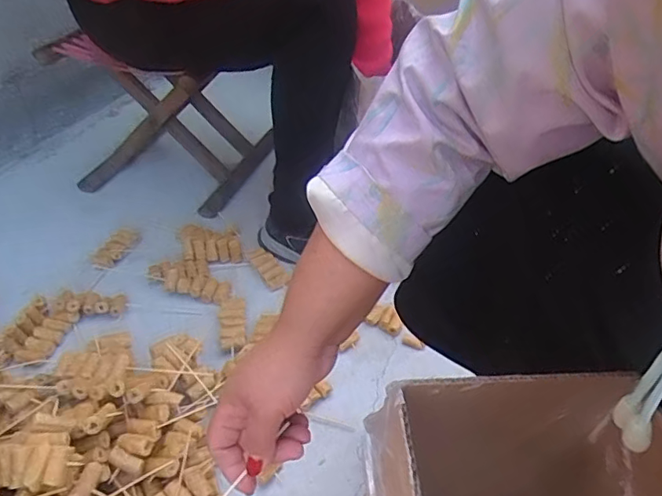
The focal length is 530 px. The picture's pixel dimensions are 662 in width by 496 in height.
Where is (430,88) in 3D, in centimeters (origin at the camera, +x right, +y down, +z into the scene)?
(6.3, -10.1, 33.0)

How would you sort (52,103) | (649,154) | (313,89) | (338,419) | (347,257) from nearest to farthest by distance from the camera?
(649,154) → (347,257) → (338,419) → (313,89) → (52,103)

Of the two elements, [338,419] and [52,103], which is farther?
[52,103]

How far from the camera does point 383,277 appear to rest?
0.389 meters

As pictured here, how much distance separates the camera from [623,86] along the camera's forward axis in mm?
237

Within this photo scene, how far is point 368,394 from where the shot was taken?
741 mm

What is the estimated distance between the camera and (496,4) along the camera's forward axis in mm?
286

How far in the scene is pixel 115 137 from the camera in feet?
4.472

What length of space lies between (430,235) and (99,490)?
0.439m

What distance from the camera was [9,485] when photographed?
0.520 metres

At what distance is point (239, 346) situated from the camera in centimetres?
78.1

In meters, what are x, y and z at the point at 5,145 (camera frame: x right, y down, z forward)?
(-0.662, -0.209, 1.120)

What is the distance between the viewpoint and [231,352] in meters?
0.778

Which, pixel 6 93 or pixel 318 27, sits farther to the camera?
pixel 6 93

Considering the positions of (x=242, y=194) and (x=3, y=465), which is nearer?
(x=3, y=465)

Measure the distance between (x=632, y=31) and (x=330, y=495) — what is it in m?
0.583

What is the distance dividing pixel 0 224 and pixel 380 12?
85.1 cm

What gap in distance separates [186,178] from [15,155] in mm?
357

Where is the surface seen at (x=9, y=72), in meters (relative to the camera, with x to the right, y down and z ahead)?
(-0.636, -0.348, 1.089)

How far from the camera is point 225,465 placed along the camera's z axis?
16.04 inches

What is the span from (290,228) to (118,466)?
0.455m

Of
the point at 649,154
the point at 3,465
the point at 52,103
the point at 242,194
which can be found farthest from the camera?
the point at 52,103

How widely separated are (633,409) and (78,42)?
98.4 centimetres
